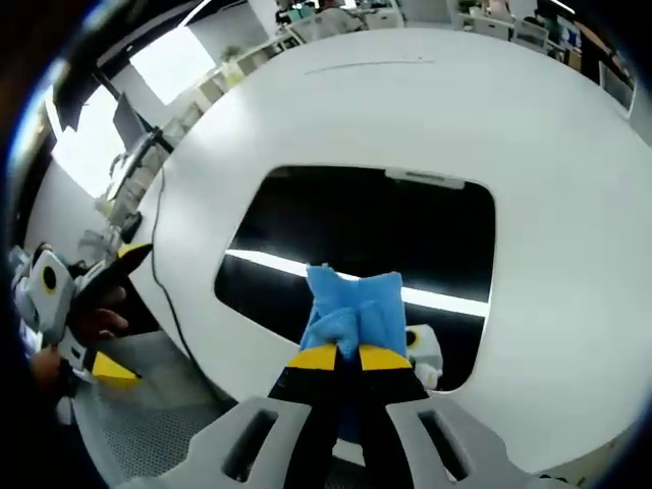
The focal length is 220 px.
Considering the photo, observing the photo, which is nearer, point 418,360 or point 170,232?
point 418,360

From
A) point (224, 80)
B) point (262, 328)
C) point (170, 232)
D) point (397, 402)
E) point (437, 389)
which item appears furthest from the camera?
point (224, 80)

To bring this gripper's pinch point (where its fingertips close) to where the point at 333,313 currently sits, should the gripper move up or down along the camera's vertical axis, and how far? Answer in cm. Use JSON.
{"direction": "up", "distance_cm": 2.1}

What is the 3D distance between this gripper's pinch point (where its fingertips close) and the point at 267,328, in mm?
71

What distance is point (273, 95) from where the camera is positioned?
1.225ft

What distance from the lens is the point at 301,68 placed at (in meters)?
0.427

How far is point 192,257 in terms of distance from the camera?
0.227 meters

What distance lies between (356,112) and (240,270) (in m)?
0.238

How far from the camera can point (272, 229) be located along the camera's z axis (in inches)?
7.55

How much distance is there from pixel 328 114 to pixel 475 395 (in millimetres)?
344

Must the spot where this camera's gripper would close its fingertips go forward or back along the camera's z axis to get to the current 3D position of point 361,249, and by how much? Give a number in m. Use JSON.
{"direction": "forward", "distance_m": 0.029}

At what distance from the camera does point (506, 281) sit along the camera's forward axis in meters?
0.116

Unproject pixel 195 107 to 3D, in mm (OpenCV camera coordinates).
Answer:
(-2817, -2820, 2874)

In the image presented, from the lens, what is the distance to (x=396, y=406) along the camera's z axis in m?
0.056

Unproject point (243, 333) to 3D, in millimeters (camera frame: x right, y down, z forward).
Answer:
(-80, 73, 163)

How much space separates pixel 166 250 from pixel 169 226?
5.0cm

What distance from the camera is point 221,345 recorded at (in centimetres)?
16.5

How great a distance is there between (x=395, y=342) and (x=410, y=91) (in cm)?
31.8

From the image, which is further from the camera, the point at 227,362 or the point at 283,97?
the point at 283,97

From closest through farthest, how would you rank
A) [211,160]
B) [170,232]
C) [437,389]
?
[437,389] < [170,232] < [211,160]

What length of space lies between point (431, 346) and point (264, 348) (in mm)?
124

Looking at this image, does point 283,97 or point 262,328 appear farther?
point 283,97

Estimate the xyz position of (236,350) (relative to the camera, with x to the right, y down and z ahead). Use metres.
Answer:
(-0.087, 0.089, 0.158)

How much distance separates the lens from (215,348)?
0.543 feet

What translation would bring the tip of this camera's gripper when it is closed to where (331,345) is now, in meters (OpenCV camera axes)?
(-0.014, -0.006, -0.027)

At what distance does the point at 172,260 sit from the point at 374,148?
302 mm

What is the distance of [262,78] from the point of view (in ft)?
1.661
